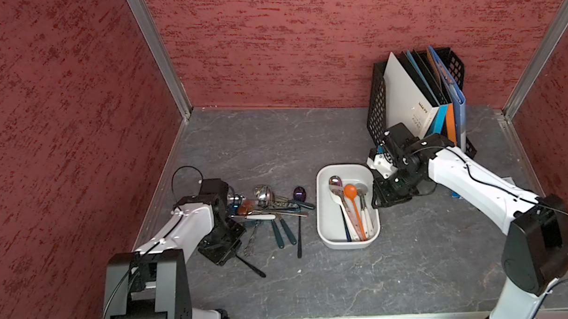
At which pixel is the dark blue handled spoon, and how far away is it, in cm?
(335, 182), 101.4 cm
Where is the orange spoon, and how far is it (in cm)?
(350, 191), 99.6 cm
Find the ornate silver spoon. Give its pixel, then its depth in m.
(248, 251), 0.897 m
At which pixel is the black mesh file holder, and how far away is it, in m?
(455, 59), 1.017 m
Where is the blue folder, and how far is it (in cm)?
(459, 101), 84.5 cm
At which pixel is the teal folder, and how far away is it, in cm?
(438, 111), 82.7 cm
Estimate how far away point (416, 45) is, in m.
1.05
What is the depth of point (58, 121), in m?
0.69
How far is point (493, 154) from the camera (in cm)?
111.5
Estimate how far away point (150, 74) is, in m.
1.03
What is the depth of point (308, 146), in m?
1.13
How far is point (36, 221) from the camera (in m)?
0.64
